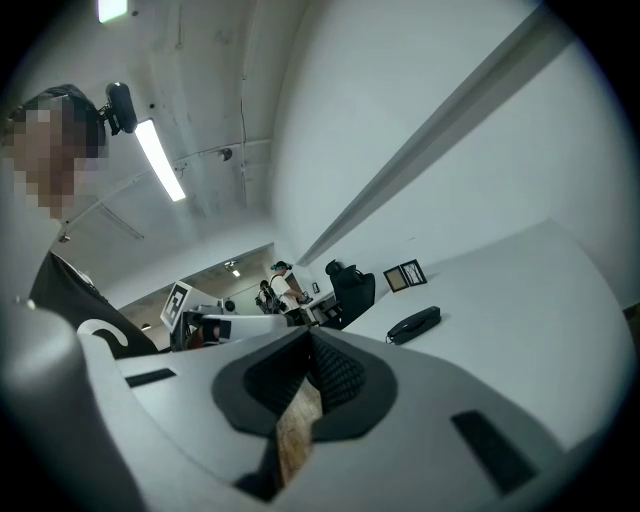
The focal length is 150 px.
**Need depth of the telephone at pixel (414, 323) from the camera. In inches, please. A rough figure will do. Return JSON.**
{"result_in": 16}

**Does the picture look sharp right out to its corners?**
No, the fisheye view fades into dark, blurry corners.

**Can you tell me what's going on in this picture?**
A fisheye view shows a white-walled office with pale desks, a black chair, a person with a blurred face and a head-mounted device close by on the left, and other people working in the background.

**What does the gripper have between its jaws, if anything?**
It seems to have a flat, light brown piece that looks like wood or cardboard between its dark jaws.

